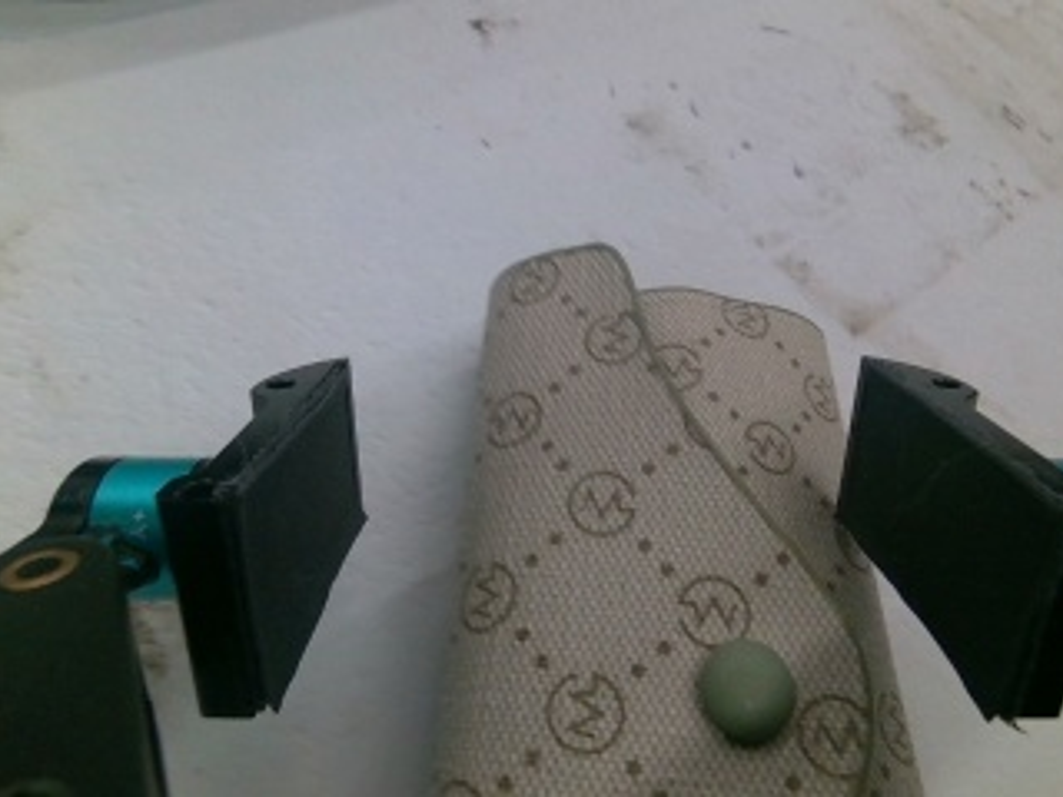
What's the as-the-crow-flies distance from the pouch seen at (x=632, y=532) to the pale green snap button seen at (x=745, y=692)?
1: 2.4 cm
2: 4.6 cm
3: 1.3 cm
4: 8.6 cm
1: 2.4 cm
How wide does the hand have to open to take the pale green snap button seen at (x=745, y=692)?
1.3 cm.
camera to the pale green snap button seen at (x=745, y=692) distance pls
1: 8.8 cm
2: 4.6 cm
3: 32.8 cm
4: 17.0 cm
1: 8.8 cm
